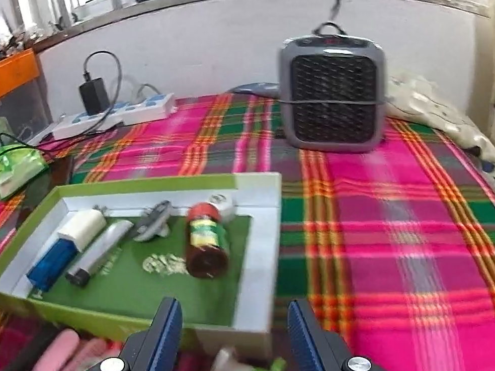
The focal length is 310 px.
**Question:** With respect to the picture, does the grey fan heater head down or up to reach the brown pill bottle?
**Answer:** down

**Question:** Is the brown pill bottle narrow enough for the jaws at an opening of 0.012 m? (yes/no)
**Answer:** no

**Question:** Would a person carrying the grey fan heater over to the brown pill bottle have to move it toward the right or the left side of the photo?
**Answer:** left

